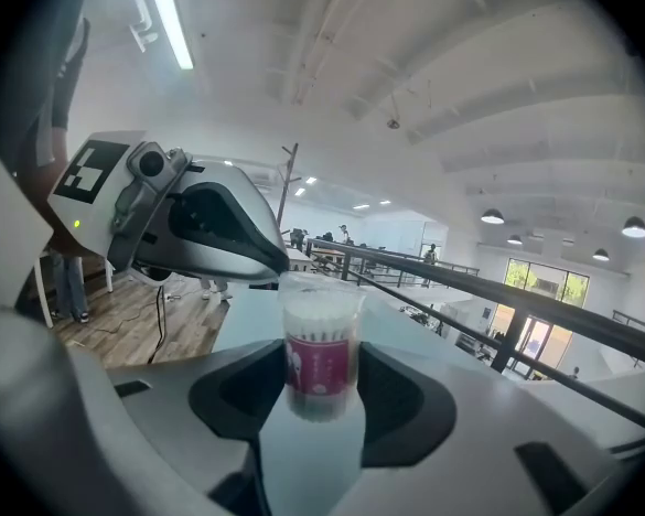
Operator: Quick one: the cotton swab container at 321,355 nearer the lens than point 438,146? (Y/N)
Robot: Y
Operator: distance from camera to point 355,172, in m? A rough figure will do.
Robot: 3.32
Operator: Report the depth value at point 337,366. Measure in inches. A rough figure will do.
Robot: 3
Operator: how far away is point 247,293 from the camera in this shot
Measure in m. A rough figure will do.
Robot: 0.75
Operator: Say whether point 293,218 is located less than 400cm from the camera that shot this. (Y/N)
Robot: N
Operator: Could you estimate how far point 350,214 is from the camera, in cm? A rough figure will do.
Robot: 569
